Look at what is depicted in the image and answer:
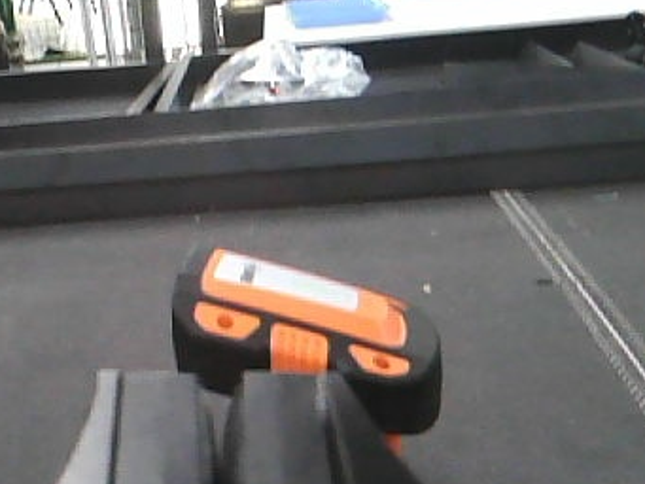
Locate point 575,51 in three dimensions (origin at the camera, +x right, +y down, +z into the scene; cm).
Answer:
(50.2, -38.1, 191.9)

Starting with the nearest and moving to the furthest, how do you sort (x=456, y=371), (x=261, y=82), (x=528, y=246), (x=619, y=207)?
(x=456, y=371), (x=528, y=246), (x=619, y=207), (x=261, y=82)

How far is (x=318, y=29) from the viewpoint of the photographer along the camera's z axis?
2.20 m

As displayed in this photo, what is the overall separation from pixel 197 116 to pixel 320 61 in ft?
2.04

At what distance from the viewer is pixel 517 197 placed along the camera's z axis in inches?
36.85

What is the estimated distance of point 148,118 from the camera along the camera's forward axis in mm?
1166

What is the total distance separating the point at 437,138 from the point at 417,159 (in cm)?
2.9

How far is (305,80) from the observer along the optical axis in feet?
5.40

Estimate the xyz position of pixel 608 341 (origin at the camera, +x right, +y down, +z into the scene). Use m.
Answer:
(0.193, 0.067, 0.672)

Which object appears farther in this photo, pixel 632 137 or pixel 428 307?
pixel 632 137

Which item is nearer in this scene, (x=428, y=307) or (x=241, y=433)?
(x=241, y=433)

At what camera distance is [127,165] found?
0.93m

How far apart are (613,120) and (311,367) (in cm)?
68.2

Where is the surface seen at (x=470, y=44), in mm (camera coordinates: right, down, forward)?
(306, -414, 1979)

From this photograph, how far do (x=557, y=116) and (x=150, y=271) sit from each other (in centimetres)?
42.0

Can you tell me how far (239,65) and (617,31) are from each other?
30.92 inches

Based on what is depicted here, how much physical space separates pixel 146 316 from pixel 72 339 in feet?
0.20

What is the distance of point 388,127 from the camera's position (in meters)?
0.93

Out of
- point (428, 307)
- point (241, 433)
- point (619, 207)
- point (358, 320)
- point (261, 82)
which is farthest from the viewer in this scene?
point (261, 82)

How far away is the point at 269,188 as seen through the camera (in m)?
0.95

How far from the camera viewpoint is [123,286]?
2.614ft

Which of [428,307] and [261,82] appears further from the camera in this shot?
[261,82]

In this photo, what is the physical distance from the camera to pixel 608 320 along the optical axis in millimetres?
700
